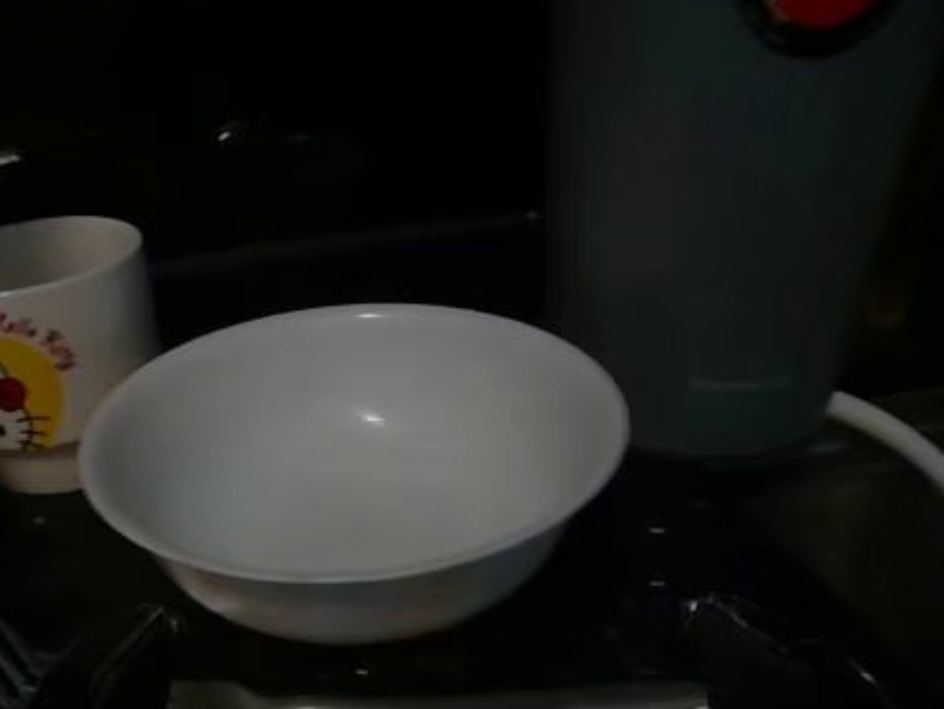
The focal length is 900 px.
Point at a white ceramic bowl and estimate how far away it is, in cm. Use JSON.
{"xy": [346, 474], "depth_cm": 30.5}
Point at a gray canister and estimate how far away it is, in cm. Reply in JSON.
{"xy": [736, 108], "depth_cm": 25.3}
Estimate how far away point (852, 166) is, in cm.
26.6
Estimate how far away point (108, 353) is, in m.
0.306
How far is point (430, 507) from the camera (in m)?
0.290
